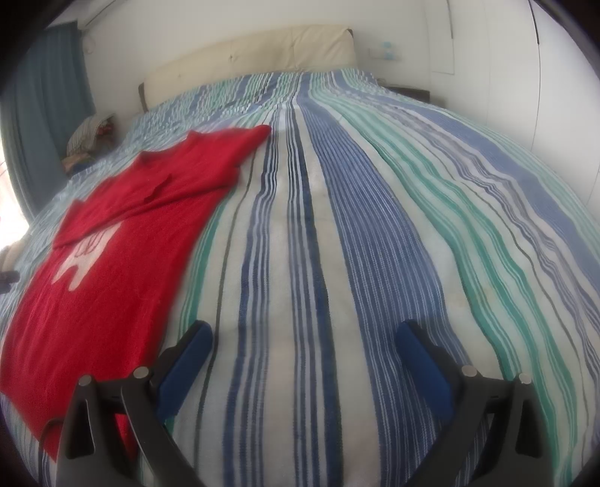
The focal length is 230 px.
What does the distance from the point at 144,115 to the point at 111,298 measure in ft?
6.122

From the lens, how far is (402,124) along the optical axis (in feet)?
0.902

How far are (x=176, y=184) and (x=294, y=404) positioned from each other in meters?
0.249

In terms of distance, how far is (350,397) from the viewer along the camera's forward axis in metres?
0.075

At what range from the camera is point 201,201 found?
7.48 inches

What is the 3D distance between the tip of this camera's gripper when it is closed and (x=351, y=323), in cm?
3.8

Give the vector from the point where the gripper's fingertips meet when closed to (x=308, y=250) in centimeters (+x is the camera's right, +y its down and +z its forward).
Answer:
(0.2, -4.1, 0.5)

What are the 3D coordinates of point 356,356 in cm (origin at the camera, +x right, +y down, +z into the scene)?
(2.2, 4.0, 8.7)

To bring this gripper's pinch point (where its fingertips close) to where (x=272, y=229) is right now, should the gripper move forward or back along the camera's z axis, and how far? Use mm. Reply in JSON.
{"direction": "forward", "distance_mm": 23}

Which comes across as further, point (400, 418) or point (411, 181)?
point (411, 181)

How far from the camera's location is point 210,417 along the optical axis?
0.240 ft

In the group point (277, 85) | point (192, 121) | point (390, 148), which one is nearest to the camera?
point (390, 148)

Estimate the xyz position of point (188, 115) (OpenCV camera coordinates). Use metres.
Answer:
(-0.657, -0.823, 1.029)

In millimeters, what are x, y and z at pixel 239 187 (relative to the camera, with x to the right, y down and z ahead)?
(-59, -66, 204)

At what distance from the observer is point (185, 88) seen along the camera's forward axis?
1156mm

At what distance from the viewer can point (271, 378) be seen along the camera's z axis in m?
0.085

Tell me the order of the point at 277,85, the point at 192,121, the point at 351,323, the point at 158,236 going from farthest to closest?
the point at 277,85 > the point at 192,121 > the point at 158,236 > the point at 351,323

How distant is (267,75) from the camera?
107.7cm

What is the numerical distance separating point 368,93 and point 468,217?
728 mm

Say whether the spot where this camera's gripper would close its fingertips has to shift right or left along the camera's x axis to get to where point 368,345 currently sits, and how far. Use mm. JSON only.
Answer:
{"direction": "right", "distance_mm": 26}

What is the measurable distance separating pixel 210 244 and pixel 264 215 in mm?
44

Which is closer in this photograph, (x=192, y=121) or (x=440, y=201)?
(x=440, y=201)

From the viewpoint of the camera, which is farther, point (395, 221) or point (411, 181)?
point (411, 181)

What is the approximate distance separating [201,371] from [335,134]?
0.295 meters

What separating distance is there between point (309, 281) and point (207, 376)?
0.226ft

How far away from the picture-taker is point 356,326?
9.7 centimetres

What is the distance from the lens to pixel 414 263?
11.6cm
